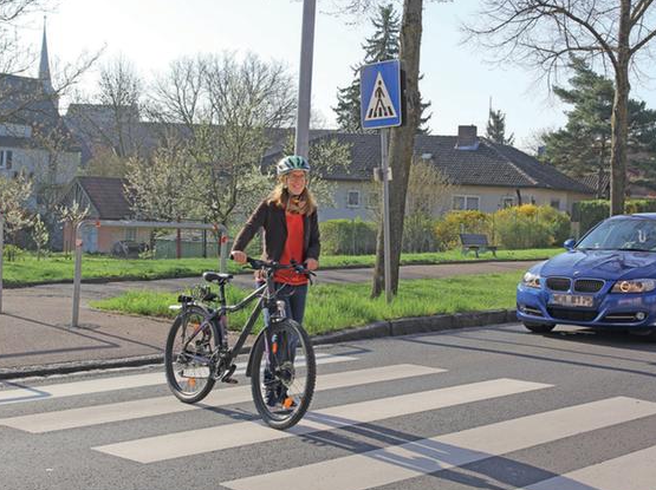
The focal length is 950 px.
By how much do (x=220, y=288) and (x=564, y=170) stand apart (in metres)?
70.2

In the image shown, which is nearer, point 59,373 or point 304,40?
point 59,373

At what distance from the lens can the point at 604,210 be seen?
157ft

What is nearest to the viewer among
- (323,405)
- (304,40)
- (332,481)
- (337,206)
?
(332,481)

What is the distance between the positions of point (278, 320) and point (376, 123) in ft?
20.5

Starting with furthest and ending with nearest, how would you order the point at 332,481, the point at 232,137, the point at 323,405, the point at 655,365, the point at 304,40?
the point at 232,137 → the point at 304,40 → the point at 655,365 → the point at 323,405 → the point at 332,481

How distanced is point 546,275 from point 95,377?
19.2ft

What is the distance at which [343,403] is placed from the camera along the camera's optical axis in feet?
23.7

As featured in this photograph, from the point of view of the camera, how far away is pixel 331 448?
5.85 meters

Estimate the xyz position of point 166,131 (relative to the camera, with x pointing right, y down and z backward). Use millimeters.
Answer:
(-9678, -6782, -56453)

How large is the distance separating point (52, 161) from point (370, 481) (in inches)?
2289

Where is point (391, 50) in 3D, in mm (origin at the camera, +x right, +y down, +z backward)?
(4550, -13905, -67412)

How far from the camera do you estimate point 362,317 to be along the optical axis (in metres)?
11.7

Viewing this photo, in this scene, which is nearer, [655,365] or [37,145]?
[655,365]

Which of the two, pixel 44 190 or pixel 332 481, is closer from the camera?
pixel 332 481

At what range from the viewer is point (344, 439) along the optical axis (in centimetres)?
606

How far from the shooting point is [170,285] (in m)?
16.7

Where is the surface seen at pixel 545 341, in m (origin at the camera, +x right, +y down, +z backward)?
(2.58, 1.15, -11.24)

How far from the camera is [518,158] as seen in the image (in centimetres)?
6518

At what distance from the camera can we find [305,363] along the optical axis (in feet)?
20.0

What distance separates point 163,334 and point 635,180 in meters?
68.7

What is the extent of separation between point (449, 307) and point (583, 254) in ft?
6.59

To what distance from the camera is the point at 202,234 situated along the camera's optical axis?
106 feet
